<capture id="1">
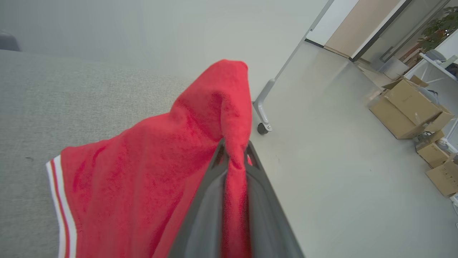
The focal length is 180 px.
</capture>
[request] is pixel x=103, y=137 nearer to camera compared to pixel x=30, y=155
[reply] No
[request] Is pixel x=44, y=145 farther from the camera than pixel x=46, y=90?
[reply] No
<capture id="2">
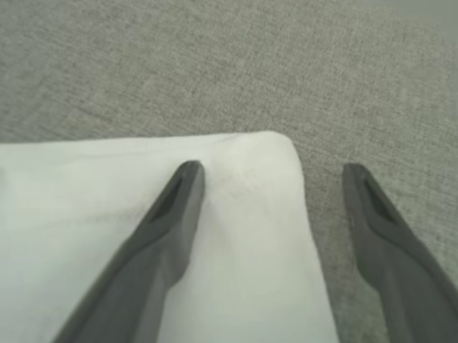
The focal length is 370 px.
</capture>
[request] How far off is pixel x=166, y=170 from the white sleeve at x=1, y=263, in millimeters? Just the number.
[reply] 44
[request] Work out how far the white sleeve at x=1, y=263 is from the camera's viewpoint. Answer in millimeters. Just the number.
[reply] 91
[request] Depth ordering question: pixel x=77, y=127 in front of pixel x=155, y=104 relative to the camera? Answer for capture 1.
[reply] Yes
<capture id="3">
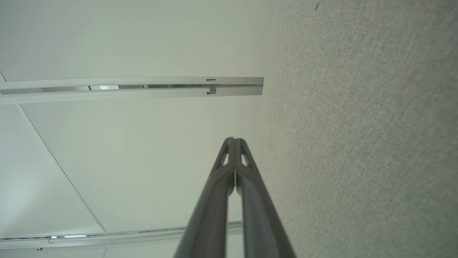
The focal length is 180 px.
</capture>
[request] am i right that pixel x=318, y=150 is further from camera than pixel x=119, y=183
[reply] No
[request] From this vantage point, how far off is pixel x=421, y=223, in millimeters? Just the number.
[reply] 103
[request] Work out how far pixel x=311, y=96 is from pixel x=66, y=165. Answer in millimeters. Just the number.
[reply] 964
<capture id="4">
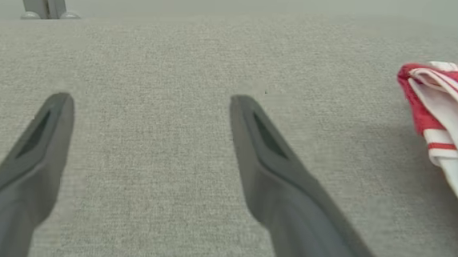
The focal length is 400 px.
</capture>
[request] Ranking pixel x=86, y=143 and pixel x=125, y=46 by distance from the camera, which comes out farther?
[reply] pixel x=125, y=46
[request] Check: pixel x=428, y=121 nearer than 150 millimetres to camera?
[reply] No
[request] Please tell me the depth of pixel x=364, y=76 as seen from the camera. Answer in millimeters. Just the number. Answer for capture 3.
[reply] 143
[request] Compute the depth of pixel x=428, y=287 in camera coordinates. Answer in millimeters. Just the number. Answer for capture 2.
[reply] 69
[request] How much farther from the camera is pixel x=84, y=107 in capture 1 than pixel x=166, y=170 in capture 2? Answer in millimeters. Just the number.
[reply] 145
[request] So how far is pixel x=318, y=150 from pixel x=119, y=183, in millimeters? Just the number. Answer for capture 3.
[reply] 886
